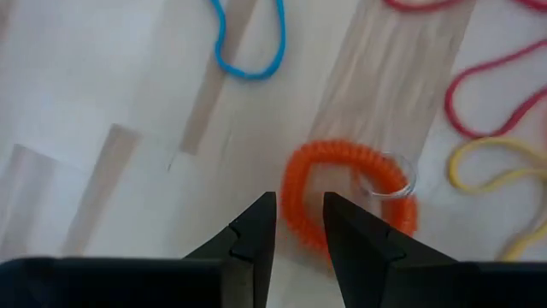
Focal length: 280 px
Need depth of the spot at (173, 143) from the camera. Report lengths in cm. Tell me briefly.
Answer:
Maybe 12.1 centimeters.
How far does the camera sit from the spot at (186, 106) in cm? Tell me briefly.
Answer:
Estimated at 12.1 centimeters.
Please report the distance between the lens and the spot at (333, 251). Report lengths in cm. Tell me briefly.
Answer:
9.1 centimeters from the camera.
